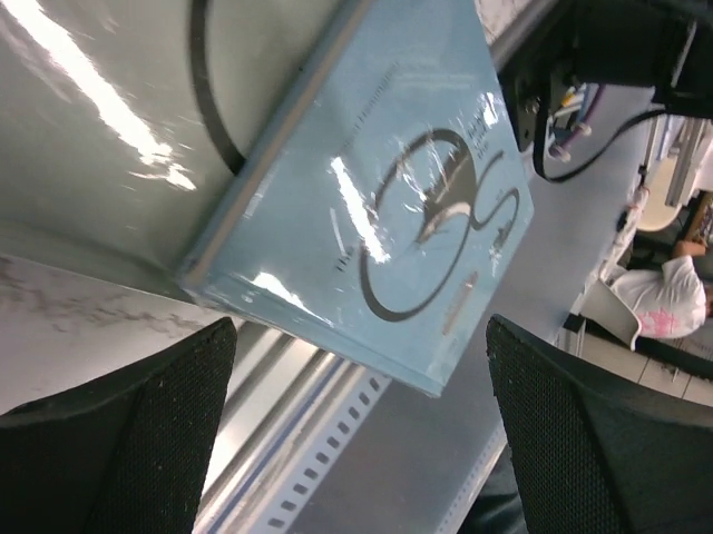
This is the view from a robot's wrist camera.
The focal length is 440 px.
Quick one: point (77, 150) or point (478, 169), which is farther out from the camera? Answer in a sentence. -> It would be point (478, 169).
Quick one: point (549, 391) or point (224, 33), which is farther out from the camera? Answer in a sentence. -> It would be point (224, 33).
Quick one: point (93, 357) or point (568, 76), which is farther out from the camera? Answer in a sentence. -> It would be point (568, 76).
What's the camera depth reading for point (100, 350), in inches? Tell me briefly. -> 5.6 inches or so.
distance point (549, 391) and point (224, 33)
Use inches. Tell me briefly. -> Somewhere around 5.4 inches.
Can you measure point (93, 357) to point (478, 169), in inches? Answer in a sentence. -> That's roughly 7.4 inches.
